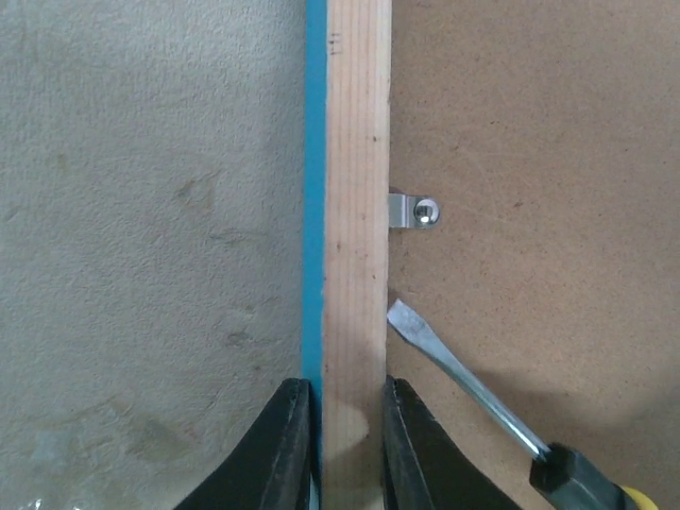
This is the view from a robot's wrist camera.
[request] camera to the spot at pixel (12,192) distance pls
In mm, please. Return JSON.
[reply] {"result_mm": 84}
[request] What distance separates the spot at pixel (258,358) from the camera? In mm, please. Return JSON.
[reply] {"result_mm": 99}
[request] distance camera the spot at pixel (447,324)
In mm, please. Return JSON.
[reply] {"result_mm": 103}
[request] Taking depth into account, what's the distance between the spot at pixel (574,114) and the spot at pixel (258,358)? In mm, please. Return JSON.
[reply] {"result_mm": 104}
